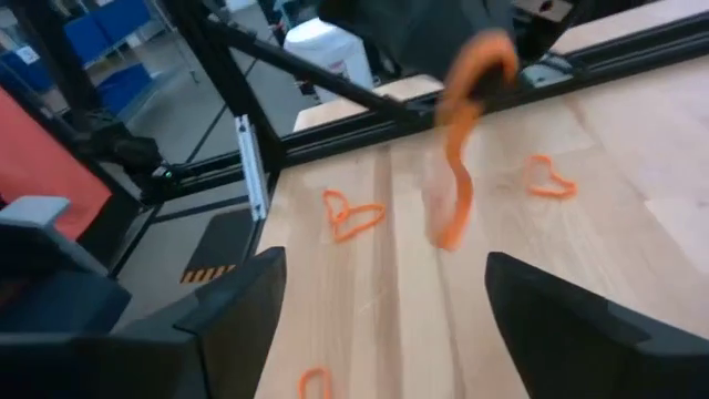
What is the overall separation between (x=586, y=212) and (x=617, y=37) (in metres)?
0.35

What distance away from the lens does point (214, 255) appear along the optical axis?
1.82m

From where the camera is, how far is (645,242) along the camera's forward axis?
0.30 m

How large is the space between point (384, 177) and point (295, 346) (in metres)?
0.24

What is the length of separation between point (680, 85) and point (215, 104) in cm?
342.3

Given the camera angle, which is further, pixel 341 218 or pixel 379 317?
pixel 341 218

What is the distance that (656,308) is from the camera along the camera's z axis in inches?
10.39

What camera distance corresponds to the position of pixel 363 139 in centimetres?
54.6

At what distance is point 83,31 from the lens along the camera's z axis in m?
3.09

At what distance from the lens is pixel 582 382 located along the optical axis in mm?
68

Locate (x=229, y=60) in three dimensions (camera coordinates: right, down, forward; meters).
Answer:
(-0.167, -0.188, 0.474)

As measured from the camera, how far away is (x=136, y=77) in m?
3.58

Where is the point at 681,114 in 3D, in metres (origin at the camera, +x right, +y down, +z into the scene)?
(0.353, -0.095, 0.386)

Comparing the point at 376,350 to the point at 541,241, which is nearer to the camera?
the point at 376,350

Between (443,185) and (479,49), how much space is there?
13.38 inches

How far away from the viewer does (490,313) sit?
305mm
